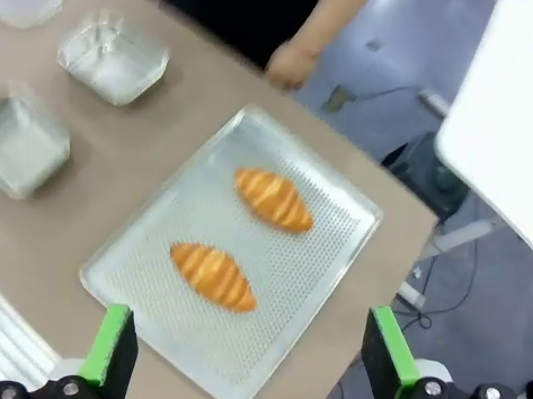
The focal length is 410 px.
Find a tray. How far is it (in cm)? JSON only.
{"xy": [323, 256], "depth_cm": 64.7}
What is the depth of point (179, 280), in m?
0.592
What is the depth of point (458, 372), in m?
1.513
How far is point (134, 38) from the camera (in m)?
0.681
